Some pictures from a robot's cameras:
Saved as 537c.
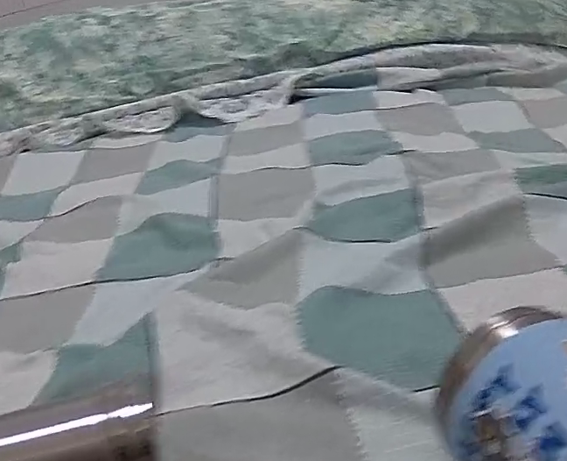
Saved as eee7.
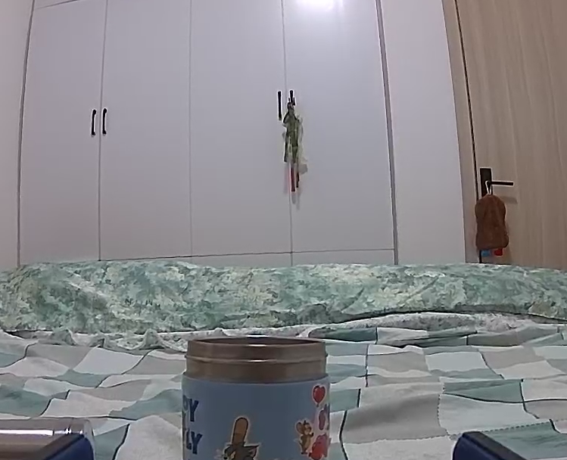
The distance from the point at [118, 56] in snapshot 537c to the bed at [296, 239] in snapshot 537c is 0.736m.
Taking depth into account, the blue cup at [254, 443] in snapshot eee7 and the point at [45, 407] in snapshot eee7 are 0.450m apart.
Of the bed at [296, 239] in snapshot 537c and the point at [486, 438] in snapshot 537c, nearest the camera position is the point at [486, 438] in snapshot 537c.
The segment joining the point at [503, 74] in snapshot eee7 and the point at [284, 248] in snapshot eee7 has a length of 1.257m.
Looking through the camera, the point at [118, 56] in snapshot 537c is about 1.095m away.
